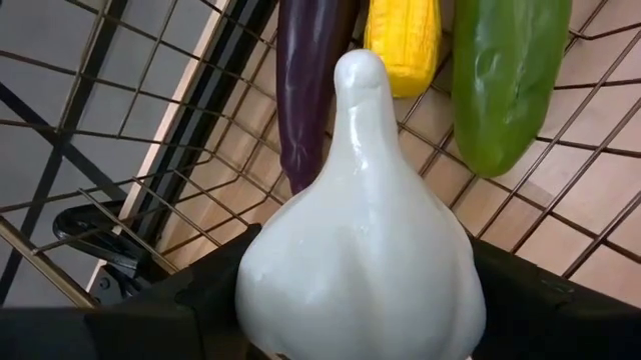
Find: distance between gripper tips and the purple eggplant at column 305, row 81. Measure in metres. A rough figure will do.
0.10 m
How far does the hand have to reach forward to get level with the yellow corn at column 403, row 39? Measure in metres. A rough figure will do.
0.07 m
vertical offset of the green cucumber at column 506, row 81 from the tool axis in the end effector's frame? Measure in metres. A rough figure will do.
0.05 m up
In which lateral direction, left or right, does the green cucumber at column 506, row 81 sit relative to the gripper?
Right
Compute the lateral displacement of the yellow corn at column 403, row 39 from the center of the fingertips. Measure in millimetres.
27 mm right
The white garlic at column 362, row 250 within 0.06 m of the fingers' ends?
Yes
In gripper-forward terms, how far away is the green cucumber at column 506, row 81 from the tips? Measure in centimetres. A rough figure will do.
5 cm
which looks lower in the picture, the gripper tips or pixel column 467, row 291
Pixel column 467, row 291
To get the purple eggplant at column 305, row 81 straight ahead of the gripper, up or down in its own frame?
Up
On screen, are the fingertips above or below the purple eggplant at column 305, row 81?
Below
